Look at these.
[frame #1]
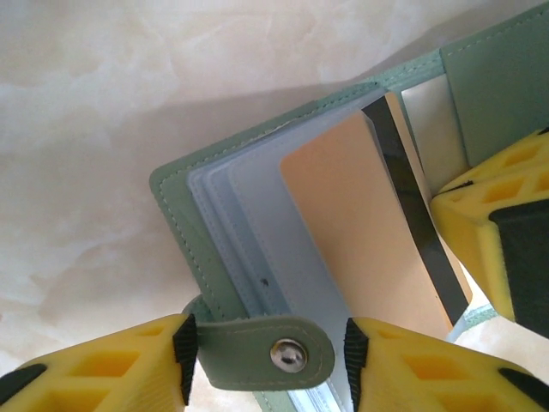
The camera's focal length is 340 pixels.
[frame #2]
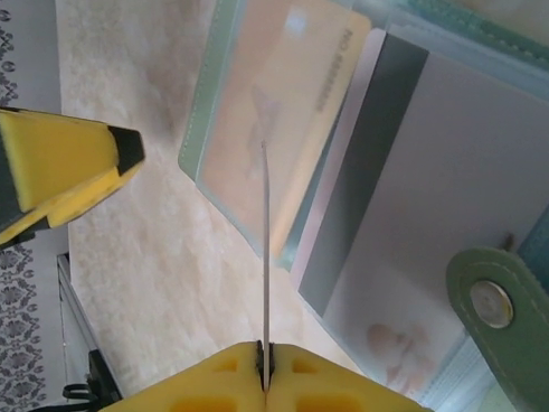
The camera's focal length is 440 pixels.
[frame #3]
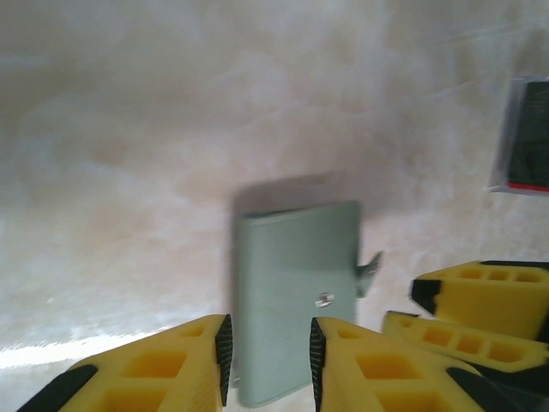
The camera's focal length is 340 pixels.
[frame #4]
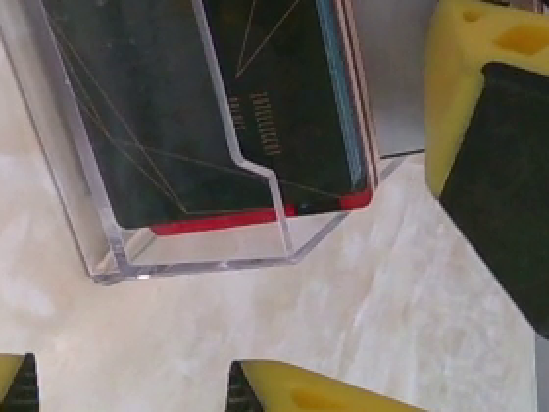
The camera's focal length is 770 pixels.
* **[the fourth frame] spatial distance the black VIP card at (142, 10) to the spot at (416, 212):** 10 inches
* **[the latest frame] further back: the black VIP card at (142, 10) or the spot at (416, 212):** the spot at (416, 212)
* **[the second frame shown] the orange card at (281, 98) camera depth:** 6 inches
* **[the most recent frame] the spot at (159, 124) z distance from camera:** 6 inches
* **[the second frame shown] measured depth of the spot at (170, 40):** 9 inches
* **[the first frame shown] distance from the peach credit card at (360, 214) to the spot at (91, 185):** 3 inches
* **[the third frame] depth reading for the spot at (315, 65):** 7 inches
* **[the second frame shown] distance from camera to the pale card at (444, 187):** 4 inches
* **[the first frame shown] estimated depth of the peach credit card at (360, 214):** 4 inches
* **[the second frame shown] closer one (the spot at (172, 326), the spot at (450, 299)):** the spot at (450, 299)
